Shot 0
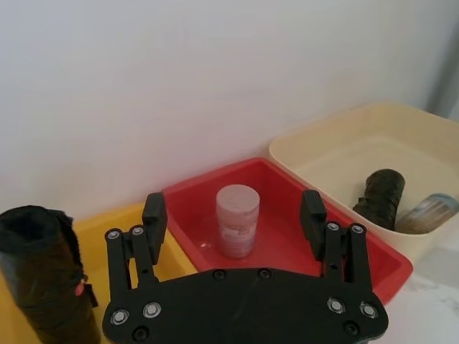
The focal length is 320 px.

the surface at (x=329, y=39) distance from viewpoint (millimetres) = 474
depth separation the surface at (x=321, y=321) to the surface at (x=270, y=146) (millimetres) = 381
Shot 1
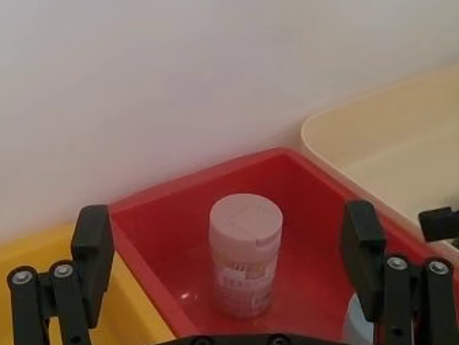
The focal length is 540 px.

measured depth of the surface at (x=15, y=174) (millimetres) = 340
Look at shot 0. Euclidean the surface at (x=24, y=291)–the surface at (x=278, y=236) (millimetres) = 302
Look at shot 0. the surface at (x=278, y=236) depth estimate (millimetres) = 428
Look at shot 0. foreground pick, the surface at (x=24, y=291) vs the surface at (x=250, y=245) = surface at (x=24, y=291)
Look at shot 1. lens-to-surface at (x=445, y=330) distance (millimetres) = 137
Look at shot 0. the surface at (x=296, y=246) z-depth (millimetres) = 413
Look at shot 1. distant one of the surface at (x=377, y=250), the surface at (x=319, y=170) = surface at (x=319, y=170)
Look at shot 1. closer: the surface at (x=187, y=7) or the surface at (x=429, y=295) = surface at (x=429, y=295)
